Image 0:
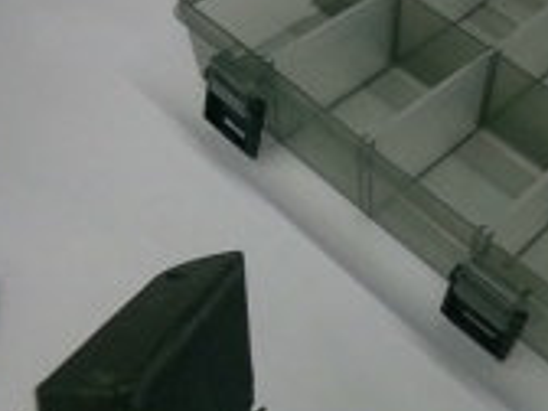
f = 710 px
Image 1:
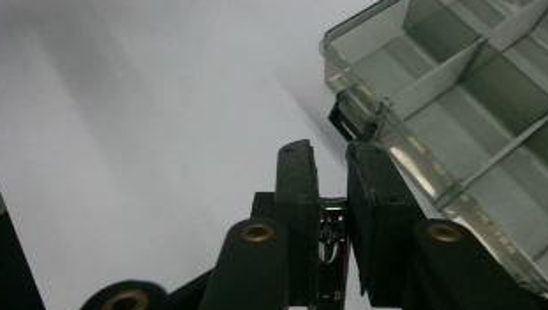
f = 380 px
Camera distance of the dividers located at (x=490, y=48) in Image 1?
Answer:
18 centimetres.
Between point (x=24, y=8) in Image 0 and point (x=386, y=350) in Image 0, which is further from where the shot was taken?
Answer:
Point (x=24, y=8) in Image 0.
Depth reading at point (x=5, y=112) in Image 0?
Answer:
30 centimetres.
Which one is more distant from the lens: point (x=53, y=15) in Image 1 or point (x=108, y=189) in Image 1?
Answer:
Point (x=53, y=15) in Image 1.
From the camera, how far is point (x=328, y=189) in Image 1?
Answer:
20 centimetres.
